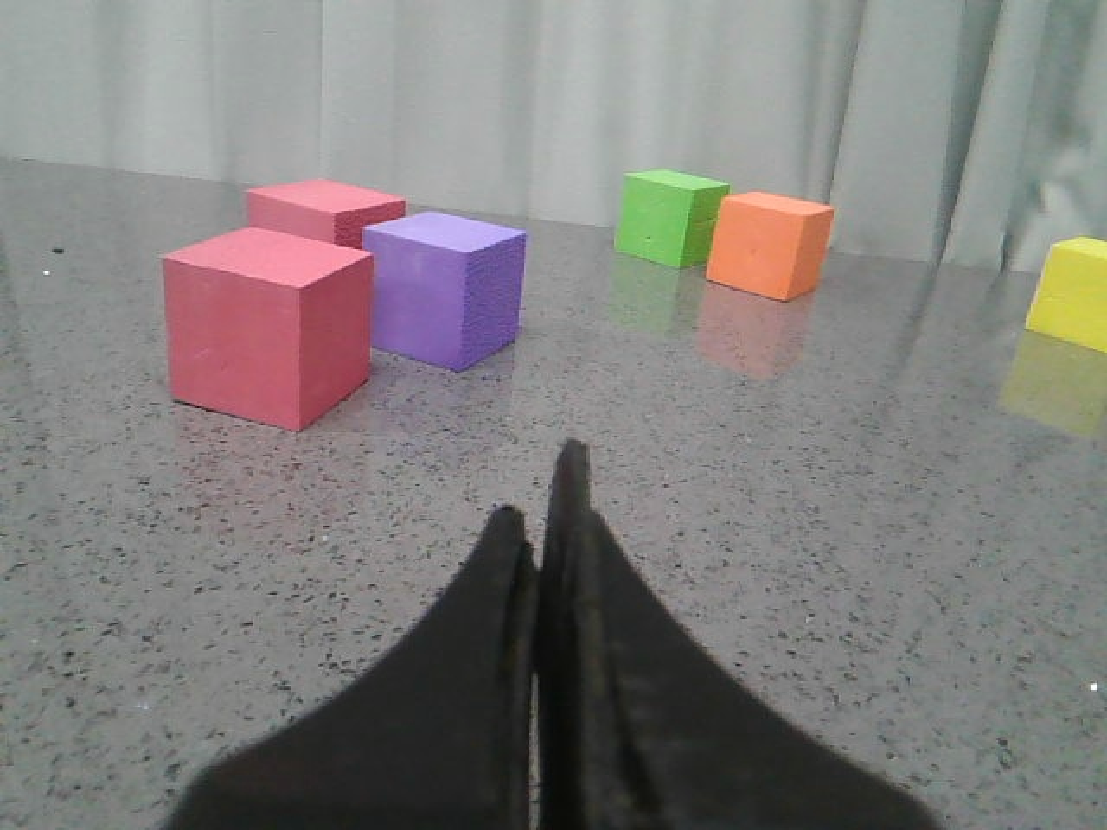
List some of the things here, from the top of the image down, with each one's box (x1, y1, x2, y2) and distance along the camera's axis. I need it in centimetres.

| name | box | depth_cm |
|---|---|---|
| green cube | [616, 169, 730, 266] | 63.7 |
| pink cube | [247, 180, 406, 249] | 43.3 |
| orange cube | [706, 192, 834, 301] | 58.1 |
| purple cube | [363, 213, 526, 372] | 39.9 |
| pink cube | [163, 228, 374, 431] | 32.5 |
| yellow cube | [1026, 237, 1107, 353] | 56.4 |

